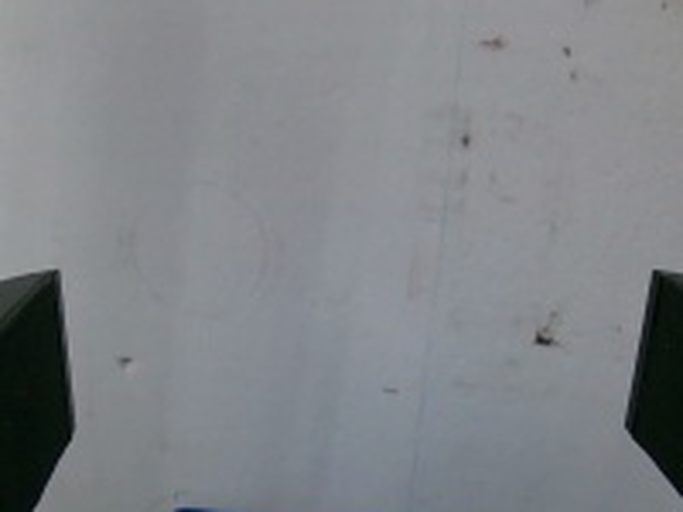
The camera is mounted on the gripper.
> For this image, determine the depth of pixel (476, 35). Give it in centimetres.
25 cm from the camera.
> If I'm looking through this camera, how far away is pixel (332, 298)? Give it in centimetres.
Approximately 27 cm.
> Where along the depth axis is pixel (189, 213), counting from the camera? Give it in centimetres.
About 26 cm.
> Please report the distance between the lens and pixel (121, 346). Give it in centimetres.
28 cm or so.
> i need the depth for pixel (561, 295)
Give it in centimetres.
That's 26 cm.
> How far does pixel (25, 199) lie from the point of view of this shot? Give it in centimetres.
About 27 cm.
